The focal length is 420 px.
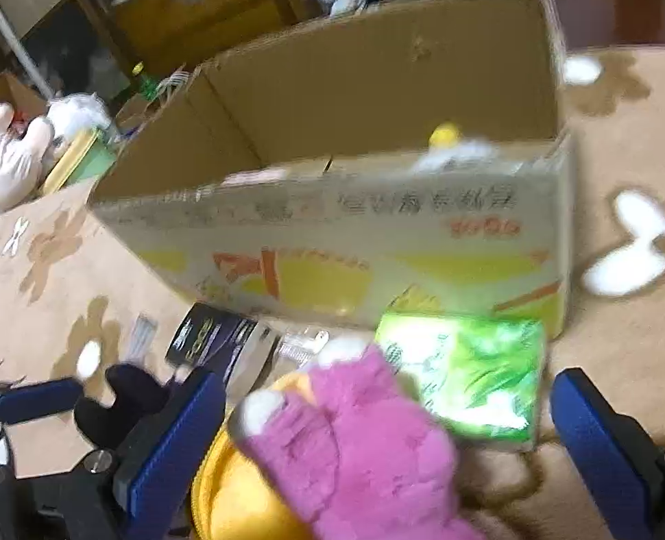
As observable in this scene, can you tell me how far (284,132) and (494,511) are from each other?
28.8 cm

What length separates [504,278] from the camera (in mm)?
146

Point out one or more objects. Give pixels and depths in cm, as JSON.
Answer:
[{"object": "green tissue pack", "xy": [473, 382], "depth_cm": 15.4}, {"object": "pink plush", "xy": [382, 492], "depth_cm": 10.7}, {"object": "yellow plush", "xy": [247, 525], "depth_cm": 12.8}]

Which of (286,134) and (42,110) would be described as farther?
(42,110)

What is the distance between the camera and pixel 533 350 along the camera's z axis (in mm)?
154

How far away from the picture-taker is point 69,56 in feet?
4.67

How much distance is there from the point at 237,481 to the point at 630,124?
30.4 centimetres

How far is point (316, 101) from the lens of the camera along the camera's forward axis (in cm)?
27.9

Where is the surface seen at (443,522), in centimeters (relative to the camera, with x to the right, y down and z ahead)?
(3.2, 8.0, 11.3)

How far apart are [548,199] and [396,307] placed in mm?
97

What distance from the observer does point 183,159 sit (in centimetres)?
28.2

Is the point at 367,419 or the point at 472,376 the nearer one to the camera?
the point at 367,419

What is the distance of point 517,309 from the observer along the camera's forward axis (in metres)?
0.16

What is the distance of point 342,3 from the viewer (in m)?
1.09

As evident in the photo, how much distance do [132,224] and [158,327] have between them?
0.370ft

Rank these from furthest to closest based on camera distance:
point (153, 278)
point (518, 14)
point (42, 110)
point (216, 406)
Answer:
point (42, 110) → point (153, 278) → point (518, 14) → point (216, 406)

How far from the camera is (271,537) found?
4.98 inches

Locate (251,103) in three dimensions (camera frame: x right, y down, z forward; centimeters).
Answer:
(-6.4, -12.4, 29.9)
